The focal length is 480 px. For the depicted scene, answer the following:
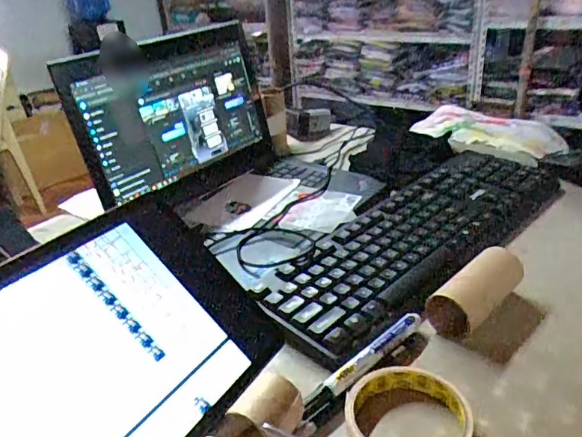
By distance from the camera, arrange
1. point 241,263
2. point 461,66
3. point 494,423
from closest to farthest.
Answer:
point 494,423 < point 241,263 < point 461,66

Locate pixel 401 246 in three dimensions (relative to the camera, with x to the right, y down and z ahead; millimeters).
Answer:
(116, 29, 508)

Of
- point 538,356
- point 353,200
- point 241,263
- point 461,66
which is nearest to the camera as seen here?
point 538,356

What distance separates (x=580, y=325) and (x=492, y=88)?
7.292 feet

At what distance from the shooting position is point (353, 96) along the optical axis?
2.677 m

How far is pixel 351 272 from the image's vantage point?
478 millimetres

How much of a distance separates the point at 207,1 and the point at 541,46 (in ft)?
4.860

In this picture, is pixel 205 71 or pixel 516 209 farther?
pixel 205 71

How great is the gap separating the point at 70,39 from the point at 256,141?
2084 mm

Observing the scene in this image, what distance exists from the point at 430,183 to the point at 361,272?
0.673 feet

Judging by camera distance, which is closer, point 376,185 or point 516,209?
point 516,209

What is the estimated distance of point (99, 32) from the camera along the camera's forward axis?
7.601ft

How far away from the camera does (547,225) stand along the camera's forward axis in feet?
1.866

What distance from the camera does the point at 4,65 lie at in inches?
74.33

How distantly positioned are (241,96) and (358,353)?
0.444 m

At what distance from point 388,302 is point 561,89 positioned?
2.196 metres

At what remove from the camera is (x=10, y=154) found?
2005 mm

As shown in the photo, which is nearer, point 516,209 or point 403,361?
point 403,361

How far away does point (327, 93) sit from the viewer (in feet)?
8.820

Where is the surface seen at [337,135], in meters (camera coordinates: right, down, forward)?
(0.081, -0.147, 0.854)

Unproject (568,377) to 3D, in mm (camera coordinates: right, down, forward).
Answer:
(216, 124, 377)

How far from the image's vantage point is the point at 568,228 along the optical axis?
56.3cm

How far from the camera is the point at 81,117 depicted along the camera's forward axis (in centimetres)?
54.9
